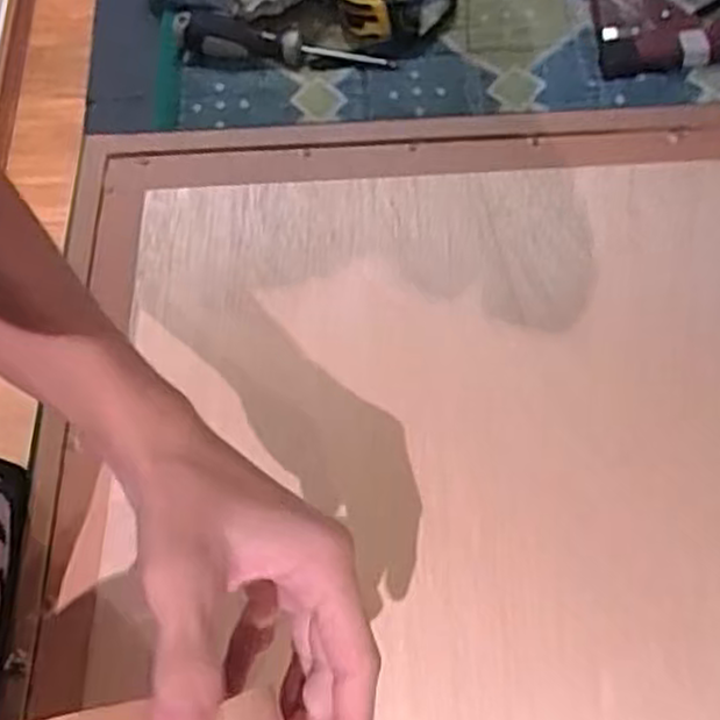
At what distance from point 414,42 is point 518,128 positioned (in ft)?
0.392

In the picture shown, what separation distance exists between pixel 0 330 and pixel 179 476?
0.093 m

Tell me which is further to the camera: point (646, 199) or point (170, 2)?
point (170, 2)

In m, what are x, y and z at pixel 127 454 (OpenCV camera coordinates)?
(-0.083, 0.034, 0.299)

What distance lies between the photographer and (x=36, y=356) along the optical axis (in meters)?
0.317

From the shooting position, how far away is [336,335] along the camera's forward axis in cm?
54.4

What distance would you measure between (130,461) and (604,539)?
0.297 meters

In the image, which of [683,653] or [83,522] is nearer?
[683,653]

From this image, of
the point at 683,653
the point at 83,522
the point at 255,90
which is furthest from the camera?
the point at 255,90

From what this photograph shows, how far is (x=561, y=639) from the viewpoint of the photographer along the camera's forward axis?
0.455 metres

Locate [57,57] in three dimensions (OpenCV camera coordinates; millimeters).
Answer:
(-616, -617, 1722)

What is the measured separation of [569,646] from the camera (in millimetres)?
453

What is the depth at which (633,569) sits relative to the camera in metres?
0.468

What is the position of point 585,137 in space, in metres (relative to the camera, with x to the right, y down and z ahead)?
(0.162, -0.160, 0.587)

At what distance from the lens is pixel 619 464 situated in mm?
496

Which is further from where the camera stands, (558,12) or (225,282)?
(558,12)

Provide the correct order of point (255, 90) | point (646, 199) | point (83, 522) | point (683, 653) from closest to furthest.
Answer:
point (683, 653) → point (83, 522) → point (646, 199) → point (255, 90)

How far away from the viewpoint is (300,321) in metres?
0.549

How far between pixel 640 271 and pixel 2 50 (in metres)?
1.664

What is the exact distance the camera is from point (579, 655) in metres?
0.450

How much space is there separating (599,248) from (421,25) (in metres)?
0.240

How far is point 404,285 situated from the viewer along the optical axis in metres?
0.545

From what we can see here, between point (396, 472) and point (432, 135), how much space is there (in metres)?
0.257
